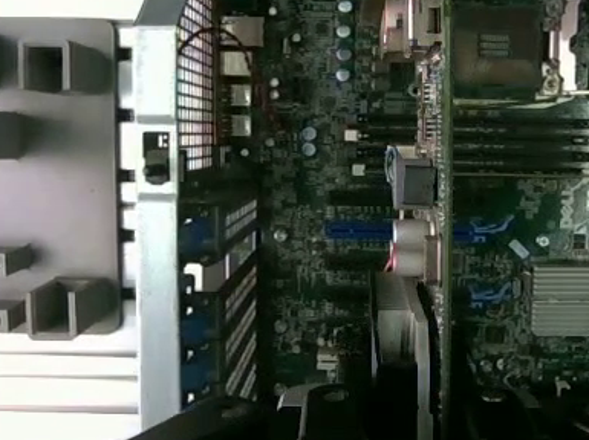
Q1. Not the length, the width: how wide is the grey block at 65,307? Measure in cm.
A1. 6cm

